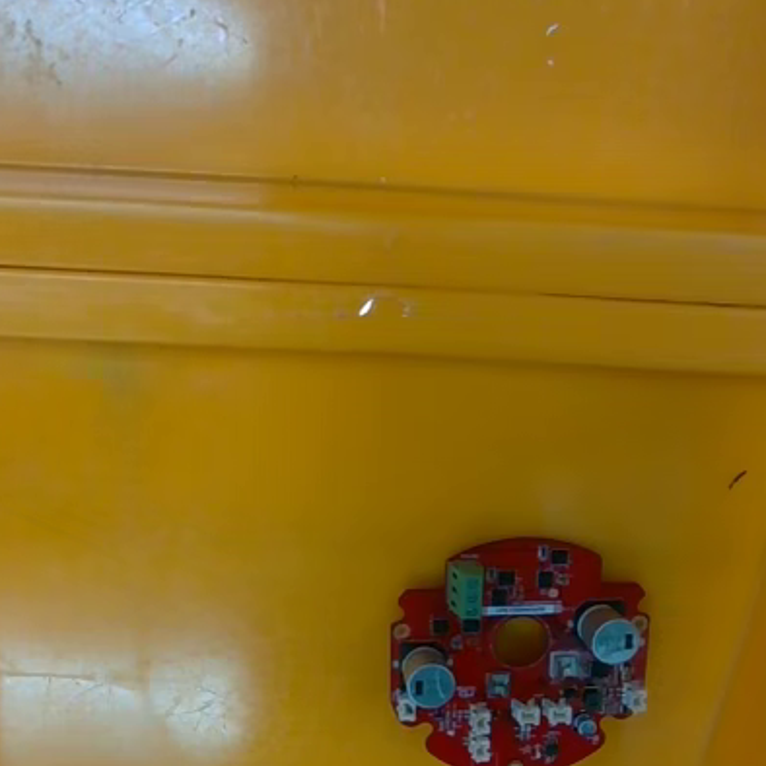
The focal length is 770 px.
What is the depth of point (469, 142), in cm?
21.5
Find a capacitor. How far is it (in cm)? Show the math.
Pixel: (603, 630)
Opposite edges: (584, 611), (630, 658)
Span in pixels = sqrt((630 - 584)^2 + (658 - 611)^2) = 66 px
Physical span: about 2.1 cm
Depth = focal length * physical span / span in pixels = 770 * 2.1 / 66 = 24.5 cm
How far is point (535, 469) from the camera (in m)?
0.251
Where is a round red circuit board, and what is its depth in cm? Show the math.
Pixel: (510, 656)
Opposite edges: (391, 658), (646, 658)
Span in pixels = 646 - 391 = 255 px
Physical span: about 9.0 cm
Depth = focal length * physical span / span in pixels = 770 * 9.0 / 255 = 27.2 cm
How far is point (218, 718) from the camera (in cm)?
28.7
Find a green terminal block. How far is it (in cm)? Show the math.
Pixel: (465, 584)
Opposite edges: (465, 560), (465, 619)
Span in pixels = 619 - 560 = 59 px
Physical span: about 2.0 cm
Depth = focal length * physical span / span in pixels = 770 * 2.0 / 59 = 26.1 cm
